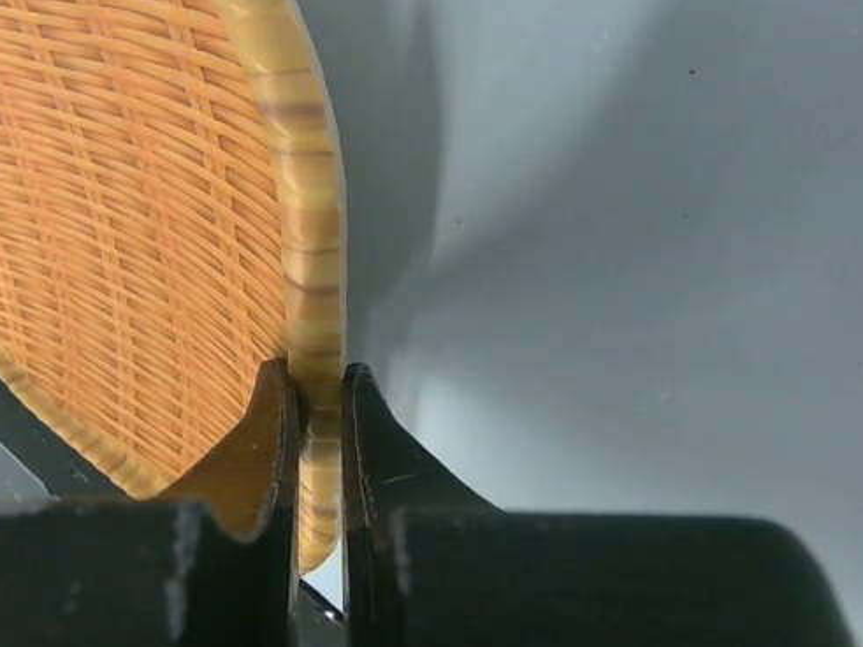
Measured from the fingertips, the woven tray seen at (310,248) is 40 mm away.
